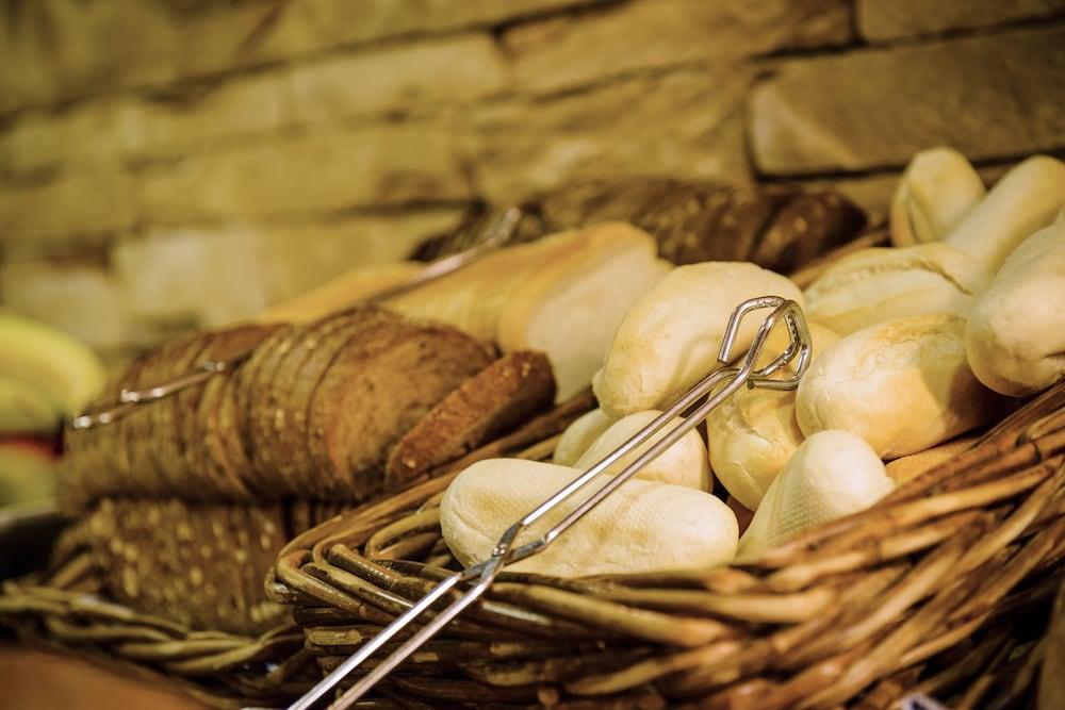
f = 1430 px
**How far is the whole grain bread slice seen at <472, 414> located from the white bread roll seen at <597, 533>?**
around 138 mm

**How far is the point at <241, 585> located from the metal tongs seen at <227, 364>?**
around 103 mm

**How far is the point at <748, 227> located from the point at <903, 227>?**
around 76 mm

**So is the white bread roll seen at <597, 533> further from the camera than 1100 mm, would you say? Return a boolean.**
false

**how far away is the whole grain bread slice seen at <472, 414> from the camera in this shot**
around 615 mm

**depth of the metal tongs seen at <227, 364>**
around 673 mm

